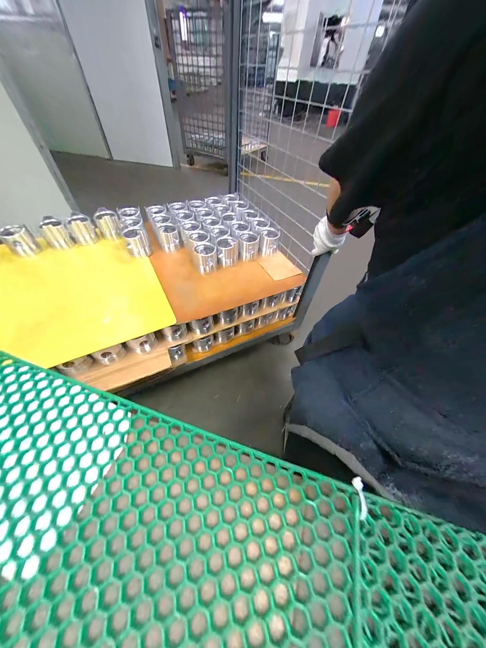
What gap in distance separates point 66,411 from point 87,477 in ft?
0.192

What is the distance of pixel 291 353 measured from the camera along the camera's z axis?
37.28 inches

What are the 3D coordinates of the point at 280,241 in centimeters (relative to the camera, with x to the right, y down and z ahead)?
(15.3, -33.5, 85.0)

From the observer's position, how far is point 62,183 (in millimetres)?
1328

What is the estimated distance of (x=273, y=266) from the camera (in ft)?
2.705

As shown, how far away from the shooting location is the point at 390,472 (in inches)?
12.12

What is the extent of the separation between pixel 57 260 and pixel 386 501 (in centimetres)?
106.4

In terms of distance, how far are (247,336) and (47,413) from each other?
695mm

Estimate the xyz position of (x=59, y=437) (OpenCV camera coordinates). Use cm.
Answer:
(-14.7, 9.1, 16.7)

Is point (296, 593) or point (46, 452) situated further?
point (46, 452)

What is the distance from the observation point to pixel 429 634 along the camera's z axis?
0.114 metres

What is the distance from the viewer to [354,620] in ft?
0.379

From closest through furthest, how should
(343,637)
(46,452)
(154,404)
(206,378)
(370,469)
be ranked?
(343,637), (46,452), (370,469), (154,404), (206,378)

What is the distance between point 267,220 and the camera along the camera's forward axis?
0.873 meters

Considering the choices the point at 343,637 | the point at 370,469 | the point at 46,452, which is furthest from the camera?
the point at 370,469

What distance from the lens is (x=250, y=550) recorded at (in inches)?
5.36

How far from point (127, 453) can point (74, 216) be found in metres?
0.977

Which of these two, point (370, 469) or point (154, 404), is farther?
point (154, 404)

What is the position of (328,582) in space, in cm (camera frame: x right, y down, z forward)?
(5.1, 15.5, 12.5)

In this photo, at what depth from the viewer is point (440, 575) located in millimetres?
127

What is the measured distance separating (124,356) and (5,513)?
544 mm

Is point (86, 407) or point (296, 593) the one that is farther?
point (86, 407)

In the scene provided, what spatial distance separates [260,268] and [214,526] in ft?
2.508
